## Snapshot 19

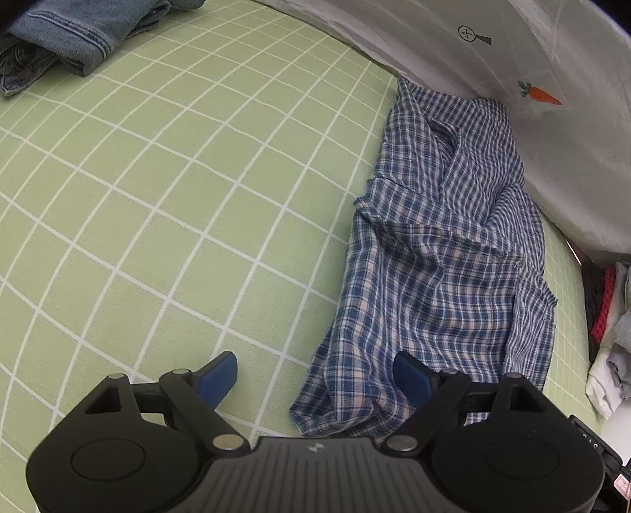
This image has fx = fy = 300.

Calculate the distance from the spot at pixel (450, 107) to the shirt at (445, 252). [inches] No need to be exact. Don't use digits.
Ten inches
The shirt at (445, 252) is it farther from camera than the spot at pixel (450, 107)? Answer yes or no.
No
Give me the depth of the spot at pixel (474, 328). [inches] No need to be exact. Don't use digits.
Eight inches
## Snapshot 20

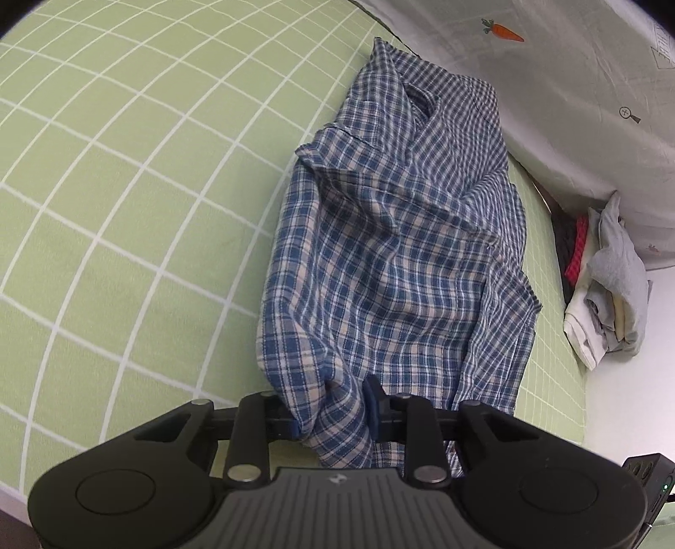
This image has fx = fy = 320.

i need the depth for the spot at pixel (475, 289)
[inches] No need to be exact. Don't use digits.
Eight inches
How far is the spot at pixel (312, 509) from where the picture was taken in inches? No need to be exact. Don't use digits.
Two inches
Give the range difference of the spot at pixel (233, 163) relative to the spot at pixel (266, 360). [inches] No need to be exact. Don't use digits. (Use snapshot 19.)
One inch
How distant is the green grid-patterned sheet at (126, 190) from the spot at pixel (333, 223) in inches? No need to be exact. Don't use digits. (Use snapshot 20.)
Four inches
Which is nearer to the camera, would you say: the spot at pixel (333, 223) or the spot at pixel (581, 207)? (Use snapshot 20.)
The spot at pixel (333, 223)
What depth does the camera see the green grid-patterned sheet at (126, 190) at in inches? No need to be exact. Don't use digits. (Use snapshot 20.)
Five inches
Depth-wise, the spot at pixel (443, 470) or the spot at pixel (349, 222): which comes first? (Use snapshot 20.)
The spot at pixel (443, 470)
